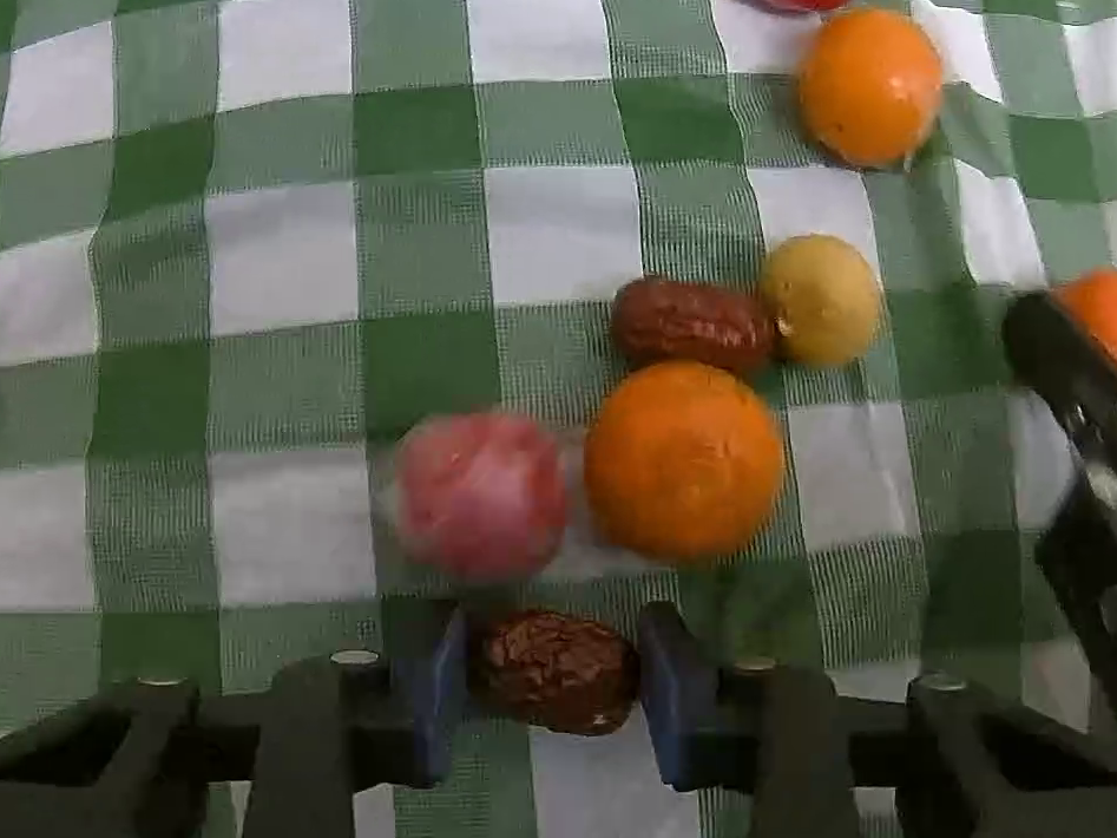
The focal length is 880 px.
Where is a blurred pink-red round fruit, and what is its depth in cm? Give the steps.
Location: (481, 491)
Endpoints: (393, 496), (570, 496)
Size in the image = 570 − 393 = 177 px
Real size ≈ 3.2 cm
Depth = focal length × real size / size in the image = 880 × 3.2 / 177 = 15.9 cm
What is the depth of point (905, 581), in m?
0.169
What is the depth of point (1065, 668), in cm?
16.7
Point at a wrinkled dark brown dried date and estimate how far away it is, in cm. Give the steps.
Location: (552, 672)
Endpoints: (545, 728), (565, 613)
Size in the image = √((565 − 545)² + (728 − 613)²) = 117 px
Real size ≈ 1.9 cm
Depth = focal length × real size / size in the image = 880 × 1.9 / 117 = 14.3 cm
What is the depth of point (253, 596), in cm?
16.2
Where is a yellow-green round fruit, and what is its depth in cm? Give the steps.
Location: (823, 300)
Endpoints: (798, 236), (850, 362)
Size in the image = √((850 − 798)² + (362 − 236)²) = 136 px
Real size ≈ 2.7 cm
Depth = focal length × real size / size in the image = 880 × 2.7 / 136 = 17.5 cm
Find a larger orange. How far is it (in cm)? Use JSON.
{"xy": [685, 462], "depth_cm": 15.0}
